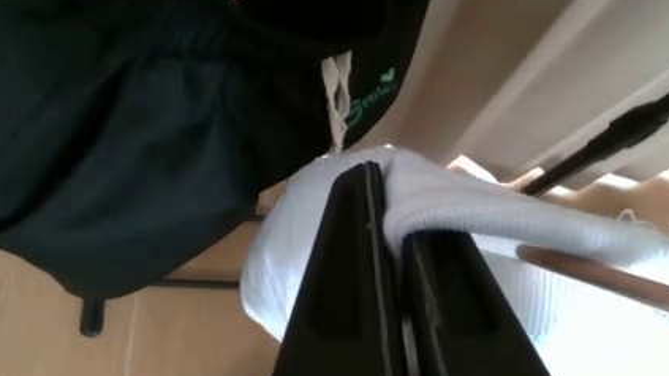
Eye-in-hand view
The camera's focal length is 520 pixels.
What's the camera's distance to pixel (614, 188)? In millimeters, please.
That's 1257 mm.
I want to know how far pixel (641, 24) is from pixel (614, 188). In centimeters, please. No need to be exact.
I get 64 cm.
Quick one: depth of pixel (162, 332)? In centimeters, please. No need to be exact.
It's roughly 114 cm from the lens.
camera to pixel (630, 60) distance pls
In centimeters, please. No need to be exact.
The depth is 79 cm.
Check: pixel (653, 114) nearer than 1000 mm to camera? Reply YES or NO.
YES
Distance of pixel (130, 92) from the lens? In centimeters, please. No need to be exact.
Maybe 25 cm.
